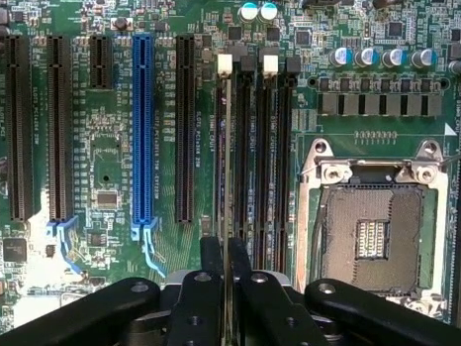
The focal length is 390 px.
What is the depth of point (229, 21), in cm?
19.0
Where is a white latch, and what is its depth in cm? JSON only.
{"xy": [224, 64], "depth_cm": 17.4}
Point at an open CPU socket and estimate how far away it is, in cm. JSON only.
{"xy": [371, 230], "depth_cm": 19.6}
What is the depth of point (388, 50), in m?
0.191
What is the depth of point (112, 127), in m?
0.195
